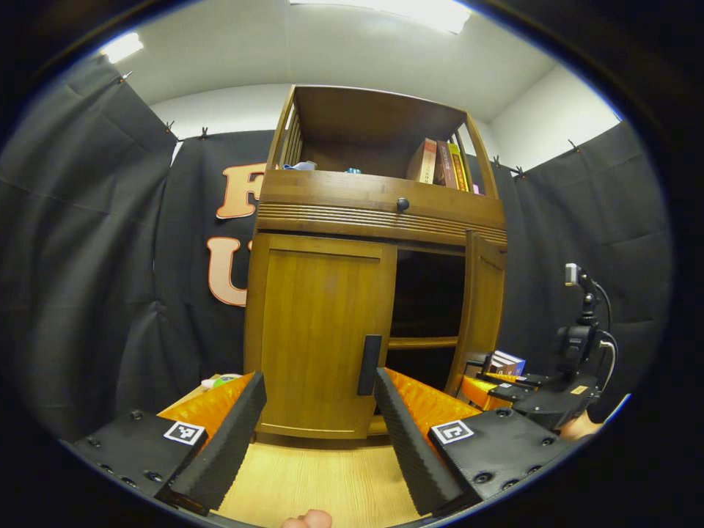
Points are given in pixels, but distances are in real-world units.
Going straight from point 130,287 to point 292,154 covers 33.6 in.
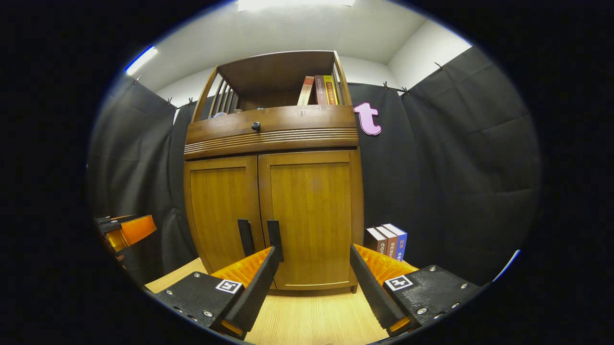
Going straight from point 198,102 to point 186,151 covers 9.9 in.
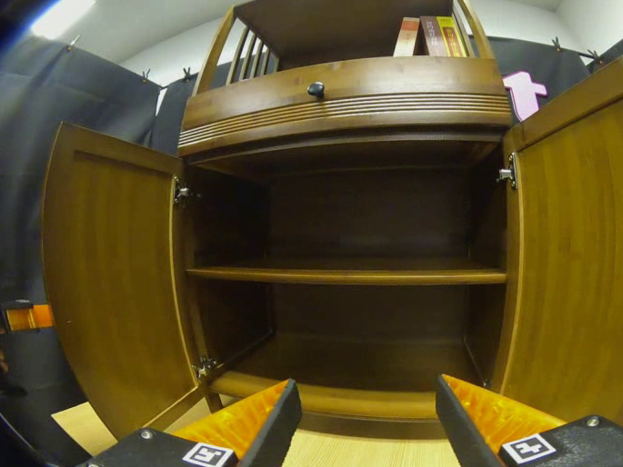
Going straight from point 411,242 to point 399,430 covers 20.8 in.
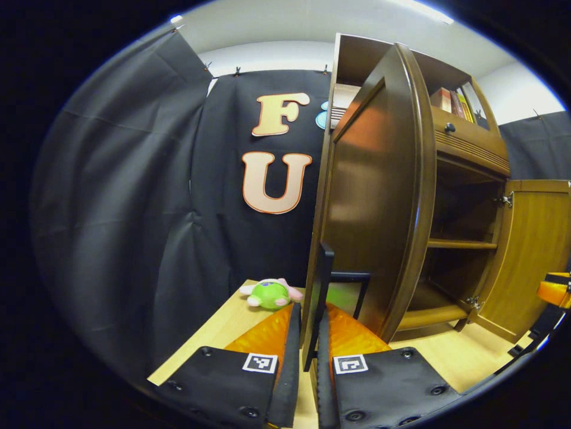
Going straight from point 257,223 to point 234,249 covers 8.6 in.
